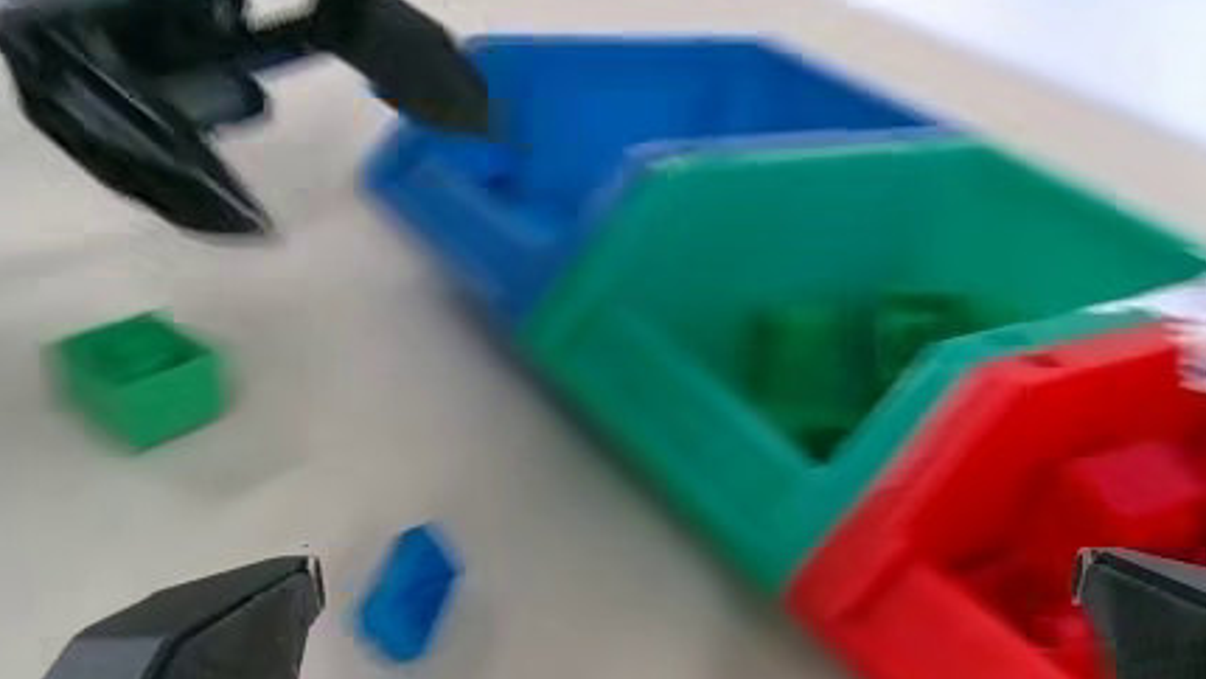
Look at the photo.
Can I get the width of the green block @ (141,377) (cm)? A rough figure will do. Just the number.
4
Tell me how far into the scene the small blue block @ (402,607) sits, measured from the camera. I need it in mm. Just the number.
238
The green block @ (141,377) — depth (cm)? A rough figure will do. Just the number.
29
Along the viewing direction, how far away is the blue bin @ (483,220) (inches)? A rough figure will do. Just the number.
13
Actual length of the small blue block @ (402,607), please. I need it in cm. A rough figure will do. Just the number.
3
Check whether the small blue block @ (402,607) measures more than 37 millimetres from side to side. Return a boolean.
false
